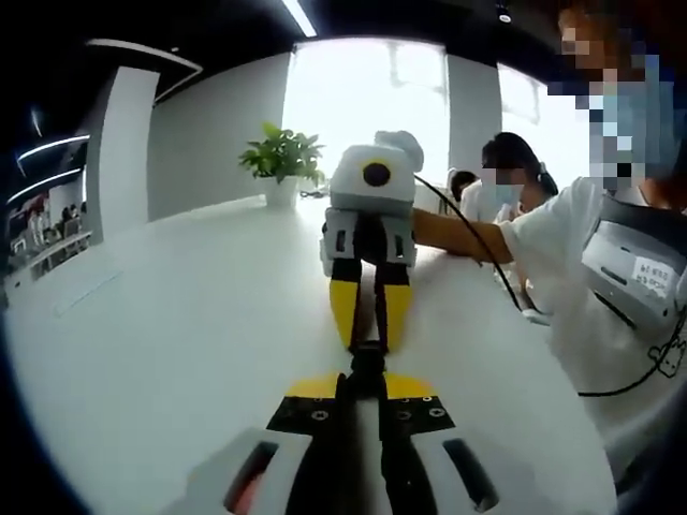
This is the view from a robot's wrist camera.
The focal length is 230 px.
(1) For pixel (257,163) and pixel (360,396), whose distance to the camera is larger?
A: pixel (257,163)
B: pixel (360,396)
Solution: A
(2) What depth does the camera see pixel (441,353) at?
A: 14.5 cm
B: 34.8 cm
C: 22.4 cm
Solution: A
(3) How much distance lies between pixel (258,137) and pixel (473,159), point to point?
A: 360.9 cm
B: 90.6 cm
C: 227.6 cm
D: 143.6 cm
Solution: C
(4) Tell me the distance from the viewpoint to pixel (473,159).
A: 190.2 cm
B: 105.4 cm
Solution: A
